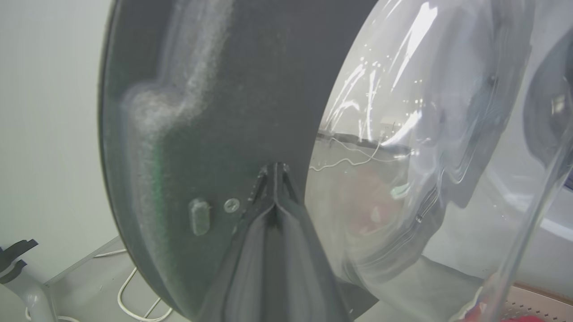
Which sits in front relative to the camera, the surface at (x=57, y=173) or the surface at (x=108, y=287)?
the surface at (x=57, y=173)
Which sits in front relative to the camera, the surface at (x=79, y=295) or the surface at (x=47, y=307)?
the surface at (x=47, y=307)
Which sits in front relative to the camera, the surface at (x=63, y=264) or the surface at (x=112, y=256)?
the surface at (x=63, y=264)
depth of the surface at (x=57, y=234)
23.1 inches
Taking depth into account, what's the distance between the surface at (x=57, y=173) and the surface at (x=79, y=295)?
15.0 inches
